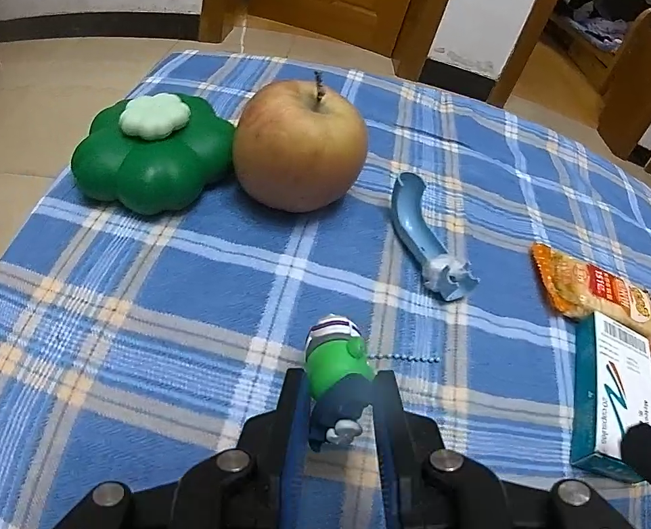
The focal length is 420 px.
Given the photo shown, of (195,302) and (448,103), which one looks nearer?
(195,302)

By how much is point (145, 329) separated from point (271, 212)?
90 millimetres

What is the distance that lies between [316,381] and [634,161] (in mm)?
2610

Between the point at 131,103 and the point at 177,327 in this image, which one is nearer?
the point at 177,327

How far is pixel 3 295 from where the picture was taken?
0.149m

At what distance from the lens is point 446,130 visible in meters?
0.311

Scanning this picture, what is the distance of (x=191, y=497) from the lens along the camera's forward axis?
6.3 centimetres

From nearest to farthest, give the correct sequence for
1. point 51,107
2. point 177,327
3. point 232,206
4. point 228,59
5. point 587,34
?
point 177,327
point 232,206
point 228,59
point 51,107
point 587,34

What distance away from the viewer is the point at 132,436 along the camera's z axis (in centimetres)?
13.0

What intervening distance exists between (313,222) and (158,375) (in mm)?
112

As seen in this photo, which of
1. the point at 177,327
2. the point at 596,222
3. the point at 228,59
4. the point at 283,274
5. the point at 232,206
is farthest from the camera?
the point at 228,59

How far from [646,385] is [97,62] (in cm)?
184.1

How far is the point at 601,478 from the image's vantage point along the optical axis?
5.90 inches

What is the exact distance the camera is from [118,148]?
18.8 centimetres

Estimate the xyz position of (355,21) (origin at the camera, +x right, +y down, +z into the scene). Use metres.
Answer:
(0.130, -1.154, 1.731)

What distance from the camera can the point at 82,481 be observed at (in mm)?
114

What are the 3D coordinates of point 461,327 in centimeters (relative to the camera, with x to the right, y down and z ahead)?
(6.6, 3.0, 19.4)

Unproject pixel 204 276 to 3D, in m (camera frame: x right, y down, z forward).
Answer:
(-0.055, 0.005, 0.182)

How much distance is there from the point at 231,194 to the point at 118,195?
6.1cm

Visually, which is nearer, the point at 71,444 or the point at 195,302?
the point at 71,444

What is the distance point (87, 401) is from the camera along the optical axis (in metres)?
0.133

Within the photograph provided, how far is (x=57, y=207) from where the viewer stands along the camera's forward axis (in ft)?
0.620

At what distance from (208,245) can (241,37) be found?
181.7cm
